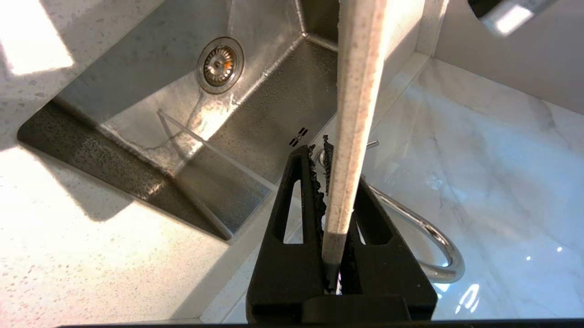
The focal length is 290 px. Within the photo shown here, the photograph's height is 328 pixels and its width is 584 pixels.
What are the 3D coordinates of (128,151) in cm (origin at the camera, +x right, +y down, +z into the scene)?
(-28.7, -2.5, 51.2)

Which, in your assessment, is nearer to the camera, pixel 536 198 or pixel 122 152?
pixel 122 152

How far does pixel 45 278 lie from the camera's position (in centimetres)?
27.5

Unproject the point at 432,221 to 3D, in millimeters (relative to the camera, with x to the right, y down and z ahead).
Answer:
(281, 113, 591)

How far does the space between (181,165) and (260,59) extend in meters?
0.286

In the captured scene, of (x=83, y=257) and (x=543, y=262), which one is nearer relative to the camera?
(x=83, y=257)

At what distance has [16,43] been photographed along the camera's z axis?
17.6 cm

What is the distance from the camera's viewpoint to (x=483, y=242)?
1.829ft

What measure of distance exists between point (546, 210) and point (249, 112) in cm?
63.0

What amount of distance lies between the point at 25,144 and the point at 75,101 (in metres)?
0.240

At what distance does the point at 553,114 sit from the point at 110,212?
85.3cm

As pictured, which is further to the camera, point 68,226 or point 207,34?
point 207,34

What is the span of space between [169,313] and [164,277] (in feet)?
0.362

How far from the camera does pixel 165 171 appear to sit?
589mm

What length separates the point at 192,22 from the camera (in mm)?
488

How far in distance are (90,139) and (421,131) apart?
636mm

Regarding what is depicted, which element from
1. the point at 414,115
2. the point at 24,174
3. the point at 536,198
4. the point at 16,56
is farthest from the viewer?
the point at 414,115

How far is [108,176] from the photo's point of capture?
30.9 cm

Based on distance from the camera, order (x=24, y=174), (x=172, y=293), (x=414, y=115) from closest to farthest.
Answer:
(x=24, y=174)
(x=172, y=293)
(x=414, y=115)

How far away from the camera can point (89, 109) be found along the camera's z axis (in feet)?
1.409

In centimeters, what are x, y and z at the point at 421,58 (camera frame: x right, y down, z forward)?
(33.3, -27.8, 75.6)

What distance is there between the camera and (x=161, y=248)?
1.277 ft

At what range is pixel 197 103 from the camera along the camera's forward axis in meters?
0.582
